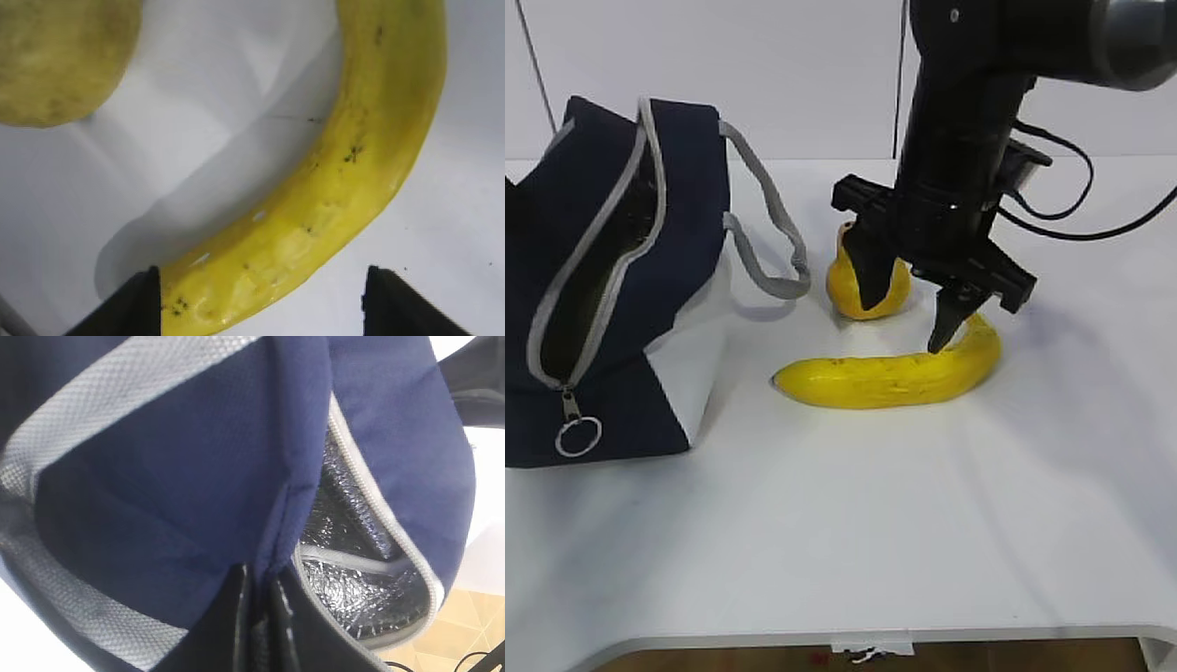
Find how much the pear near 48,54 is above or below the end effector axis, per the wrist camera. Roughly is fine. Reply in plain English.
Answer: About 58 mm up.
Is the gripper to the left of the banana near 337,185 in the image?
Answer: Yep.
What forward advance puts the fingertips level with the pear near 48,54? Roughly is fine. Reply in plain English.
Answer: Approx. 39 mm.
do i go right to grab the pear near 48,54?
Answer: Nope.
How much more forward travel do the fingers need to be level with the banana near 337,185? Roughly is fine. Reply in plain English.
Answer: Looks like 42 mm.
